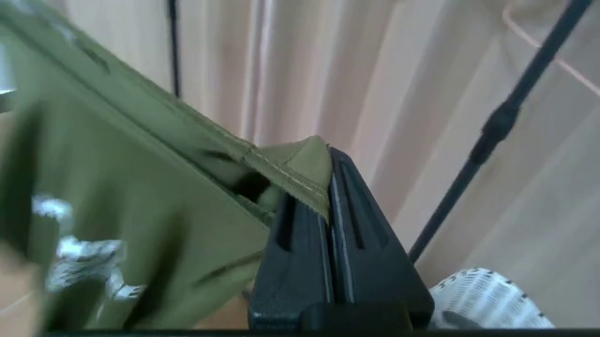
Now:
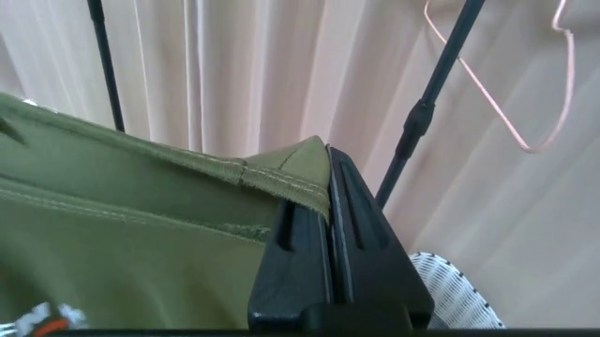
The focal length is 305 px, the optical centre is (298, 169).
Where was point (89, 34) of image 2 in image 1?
[158, 33]
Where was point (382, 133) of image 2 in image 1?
[443, 140]
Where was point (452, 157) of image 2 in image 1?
[519, 169]
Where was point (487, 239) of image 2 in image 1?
[551, 259]
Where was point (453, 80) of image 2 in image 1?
hidden
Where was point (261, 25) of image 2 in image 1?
[326, 28]
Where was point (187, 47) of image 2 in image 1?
[249, 47]
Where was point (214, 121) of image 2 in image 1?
[269, 120]
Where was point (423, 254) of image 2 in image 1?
[481, 268]
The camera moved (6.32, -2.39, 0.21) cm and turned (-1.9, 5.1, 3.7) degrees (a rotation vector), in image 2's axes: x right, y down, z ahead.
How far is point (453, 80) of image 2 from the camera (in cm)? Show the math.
Same point in image 1: hidden, so can't triangulate
Estimated depth ≈ 55.9 cm
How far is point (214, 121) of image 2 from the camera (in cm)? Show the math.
Same point in image 1: (269, 120)
Lens distortion: small
Corrected for the turn = (269, 120) rotated by (1.9, -5.1, -3.7) degrees = (238, 112)
Parallax in x = 238 − 214 = 24 px
Pixels from centre = 238 − 298 = -60 px
Depth = (focal length × move right − pixels from centre × move ahead) ÷ parallax = (305 × 6.32 − (-60) × 0.21) ÷ 24 = (1927.6 − (-12.6)) ÷ 24 = 1940.2 ÷ 24 = 80.8 cm
